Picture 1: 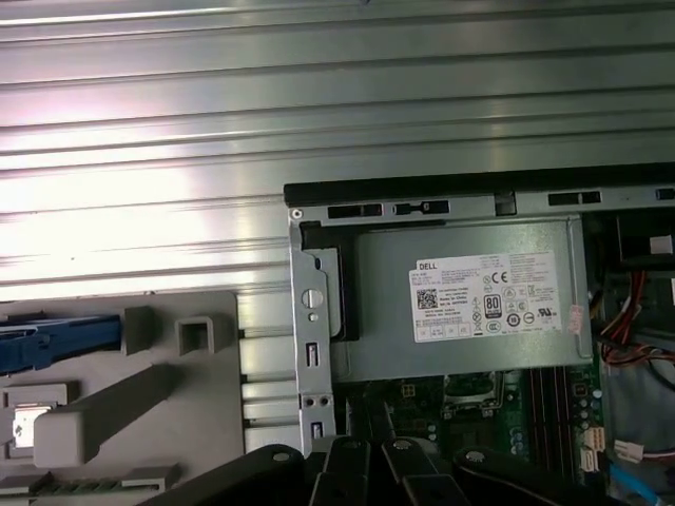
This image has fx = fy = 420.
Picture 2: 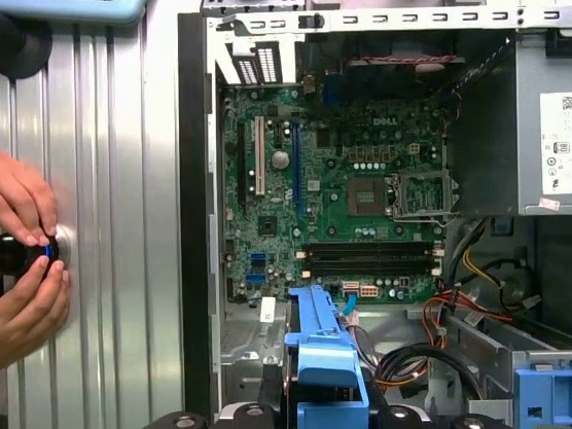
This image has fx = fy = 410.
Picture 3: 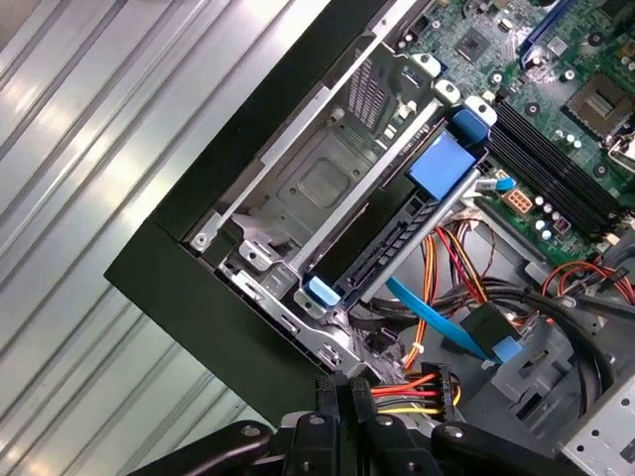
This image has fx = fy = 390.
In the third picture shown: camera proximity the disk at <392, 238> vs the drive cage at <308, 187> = the disk
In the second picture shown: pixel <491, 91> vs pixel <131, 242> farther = pixel <131, 242>
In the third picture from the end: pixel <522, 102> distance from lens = 38.5 centimeters
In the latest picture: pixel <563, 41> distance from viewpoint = 31.5 centimeters
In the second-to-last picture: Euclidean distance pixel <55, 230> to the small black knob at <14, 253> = 4.5 centimeters
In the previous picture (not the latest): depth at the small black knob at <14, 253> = 43.4 centimeters
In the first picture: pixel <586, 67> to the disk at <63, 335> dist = 48.3 centimeters
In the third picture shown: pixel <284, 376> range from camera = 17.8 centimeters
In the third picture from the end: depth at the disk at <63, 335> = 25.8 centimeters
